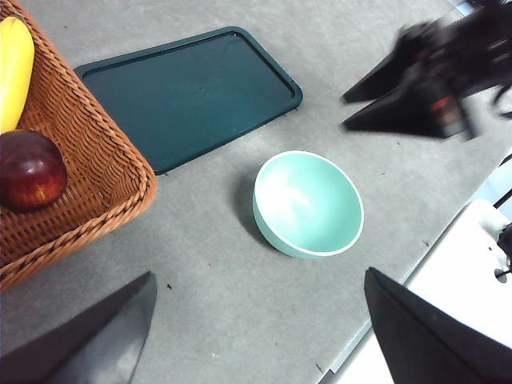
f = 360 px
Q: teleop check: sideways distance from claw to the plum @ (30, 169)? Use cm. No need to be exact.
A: left 18
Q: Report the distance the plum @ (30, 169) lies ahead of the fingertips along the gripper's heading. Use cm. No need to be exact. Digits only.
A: 16
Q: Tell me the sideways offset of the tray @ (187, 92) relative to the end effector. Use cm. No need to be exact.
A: left 10
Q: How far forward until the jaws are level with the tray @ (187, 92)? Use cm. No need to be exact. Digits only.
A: 37
